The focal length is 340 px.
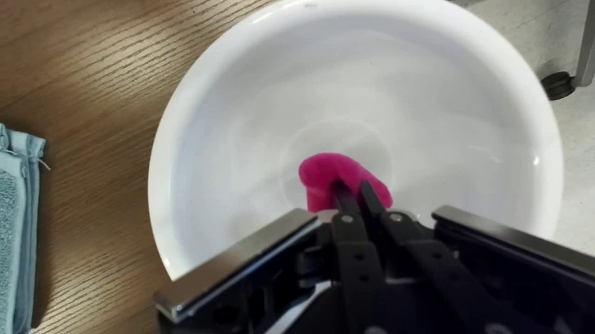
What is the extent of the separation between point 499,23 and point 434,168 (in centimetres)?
80.2

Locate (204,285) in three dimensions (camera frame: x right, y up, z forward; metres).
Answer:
(-0.025, -0.031, 0.092)

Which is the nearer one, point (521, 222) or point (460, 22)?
point (460, 22)

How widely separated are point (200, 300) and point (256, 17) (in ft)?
0.41

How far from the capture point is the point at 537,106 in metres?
0.16

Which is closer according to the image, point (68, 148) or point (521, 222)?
point (521, 222)

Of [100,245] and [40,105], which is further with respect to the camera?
[100,245]

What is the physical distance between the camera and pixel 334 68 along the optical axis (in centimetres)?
19.9

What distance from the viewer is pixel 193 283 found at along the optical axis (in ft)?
0.30

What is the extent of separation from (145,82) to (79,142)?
0.07 m

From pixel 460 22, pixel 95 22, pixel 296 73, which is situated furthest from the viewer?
pixel 95 22

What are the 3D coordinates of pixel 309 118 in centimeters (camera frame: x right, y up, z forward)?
(0.7, 3.3, 22.6)

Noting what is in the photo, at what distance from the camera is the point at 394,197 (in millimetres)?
237

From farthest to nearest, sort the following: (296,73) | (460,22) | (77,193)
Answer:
(77,193) → (296,73) → (460,22)

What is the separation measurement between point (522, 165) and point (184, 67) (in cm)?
20.9

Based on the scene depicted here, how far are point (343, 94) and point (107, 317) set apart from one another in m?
0.25

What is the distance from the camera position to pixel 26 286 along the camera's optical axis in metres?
0.26

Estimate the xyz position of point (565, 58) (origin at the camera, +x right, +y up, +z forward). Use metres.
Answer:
(0.656, 0.271, 0.838)

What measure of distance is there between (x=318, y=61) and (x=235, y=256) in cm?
12.7

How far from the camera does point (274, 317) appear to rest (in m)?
0.11

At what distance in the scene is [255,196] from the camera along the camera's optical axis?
236 millimetres

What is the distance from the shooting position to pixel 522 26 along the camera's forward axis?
0.82m

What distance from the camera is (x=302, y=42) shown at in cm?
17.2
